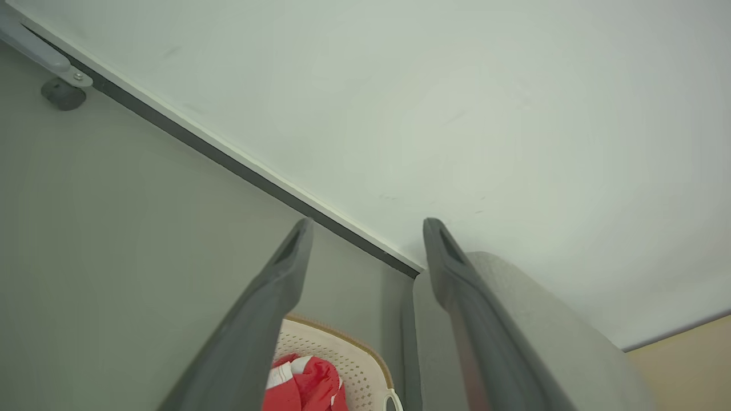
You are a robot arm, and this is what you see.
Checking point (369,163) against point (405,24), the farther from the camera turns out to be point (369,163).
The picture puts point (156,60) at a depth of 541 mm.
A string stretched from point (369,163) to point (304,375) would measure 471 mm.
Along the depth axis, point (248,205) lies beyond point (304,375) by 253 mm.
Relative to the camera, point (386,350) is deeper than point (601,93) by 156 mm.
